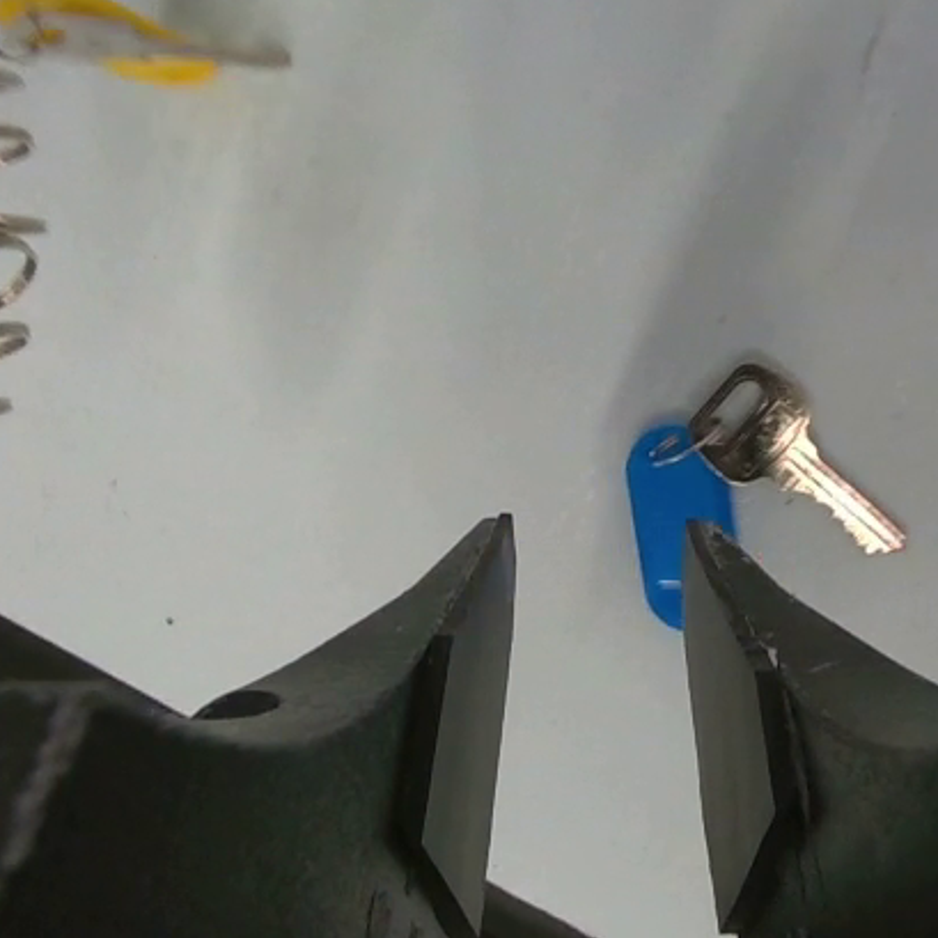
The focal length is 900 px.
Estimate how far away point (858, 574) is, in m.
0.201
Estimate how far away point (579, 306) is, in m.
0.201
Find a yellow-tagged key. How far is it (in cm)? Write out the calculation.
Pixel: (76, 21)
Edges: (128, 76), (146, 17)
Size in the image = √((146 − 128)² + (76 − 17)²) = 62 px
Real size ≈ 1.4 cm
Depth = focal length × real size ÷ size in the image = 900 × 1.4 ÷ 62 = 20.3 cm
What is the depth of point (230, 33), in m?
0.204
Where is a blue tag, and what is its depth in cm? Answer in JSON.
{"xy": [673, 485], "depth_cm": 20.1}
